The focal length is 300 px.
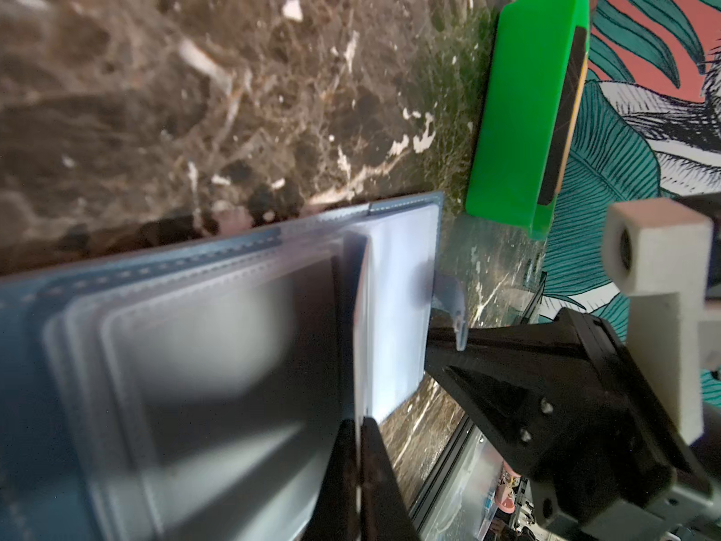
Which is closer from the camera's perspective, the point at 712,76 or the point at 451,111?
the point at 451,111

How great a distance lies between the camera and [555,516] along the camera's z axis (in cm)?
14.0

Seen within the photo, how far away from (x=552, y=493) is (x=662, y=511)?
40 mm

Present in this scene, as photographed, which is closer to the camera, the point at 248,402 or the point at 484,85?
the point at 248,402

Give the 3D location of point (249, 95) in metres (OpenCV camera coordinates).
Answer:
(-0.026, -0.038, 0.069)

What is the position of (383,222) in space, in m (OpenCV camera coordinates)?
(0.009, -0.017, 0.116)

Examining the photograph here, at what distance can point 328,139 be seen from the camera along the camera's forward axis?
9.2 cm

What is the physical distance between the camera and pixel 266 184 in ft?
0.256

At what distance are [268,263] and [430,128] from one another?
102 millimetres

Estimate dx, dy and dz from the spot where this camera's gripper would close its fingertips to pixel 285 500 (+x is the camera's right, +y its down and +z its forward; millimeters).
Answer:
(-23, 25, 10)

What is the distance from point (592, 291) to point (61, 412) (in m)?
0.807

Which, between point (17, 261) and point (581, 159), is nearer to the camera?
point (17, 261)

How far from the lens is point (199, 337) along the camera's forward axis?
0.228 ft

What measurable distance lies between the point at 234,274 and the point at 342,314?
0.045 meters

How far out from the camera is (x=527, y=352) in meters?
0.157

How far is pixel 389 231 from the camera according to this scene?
0.120m

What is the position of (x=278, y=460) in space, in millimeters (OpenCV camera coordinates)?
(-26, 57, 98)

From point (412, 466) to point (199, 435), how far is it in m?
0.196

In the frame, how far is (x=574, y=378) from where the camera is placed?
0.141 meters

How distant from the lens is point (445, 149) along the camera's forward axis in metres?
0.158

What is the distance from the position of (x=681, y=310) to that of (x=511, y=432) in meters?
0.094

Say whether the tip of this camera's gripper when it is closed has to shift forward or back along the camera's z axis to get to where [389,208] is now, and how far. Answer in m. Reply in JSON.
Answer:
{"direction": "forward", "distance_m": 0.026}

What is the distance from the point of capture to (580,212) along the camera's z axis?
625mm

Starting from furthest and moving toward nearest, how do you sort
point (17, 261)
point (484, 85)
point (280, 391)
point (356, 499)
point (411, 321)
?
point (484, 85), point (411, 321), point (280, 391), point (356, 499), point (17, 261)

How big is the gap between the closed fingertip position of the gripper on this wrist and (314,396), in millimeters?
19

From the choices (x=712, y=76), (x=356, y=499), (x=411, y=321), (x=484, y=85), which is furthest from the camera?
(x=712, y=76)

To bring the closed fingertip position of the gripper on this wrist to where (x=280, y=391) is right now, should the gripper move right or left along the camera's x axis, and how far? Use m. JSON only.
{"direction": "left", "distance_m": 0.022}
